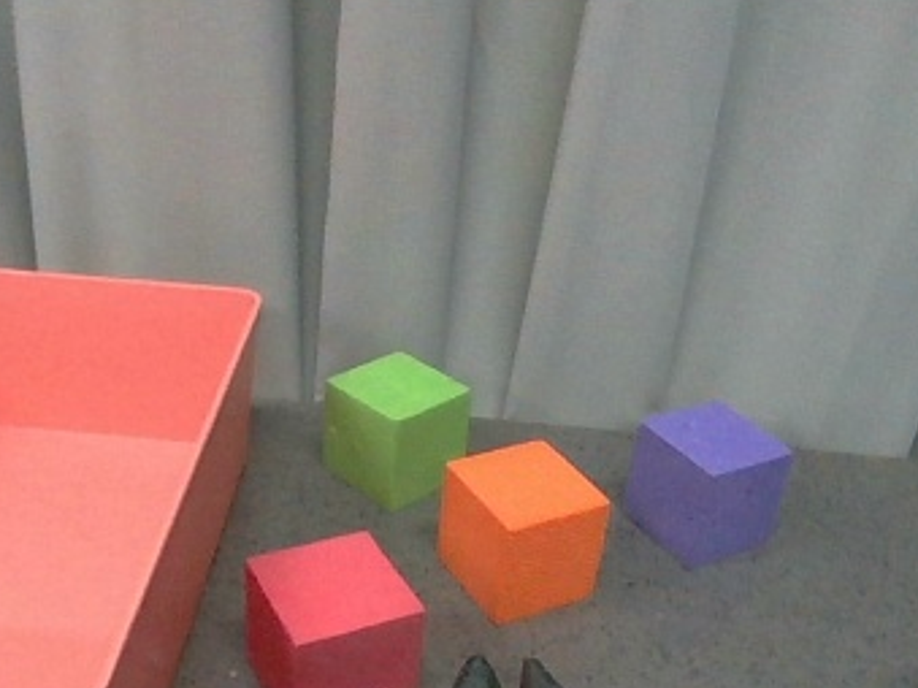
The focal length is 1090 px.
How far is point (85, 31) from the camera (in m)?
0.605
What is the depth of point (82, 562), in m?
0.562
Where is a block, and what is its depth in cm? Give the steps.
Position in the image: (518, 518)
Opposite edges: (504, 447), (544, 610)
Span in pixels = √((544 − 504)² + (610 − 447)²) = 168 px
Physical span ≈ 8.5 cm
Depth = focal length × physical span / span in pixels = 1090 × 8.5 / 168 = 55.1 cm
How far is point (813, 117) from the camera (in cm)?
59.2
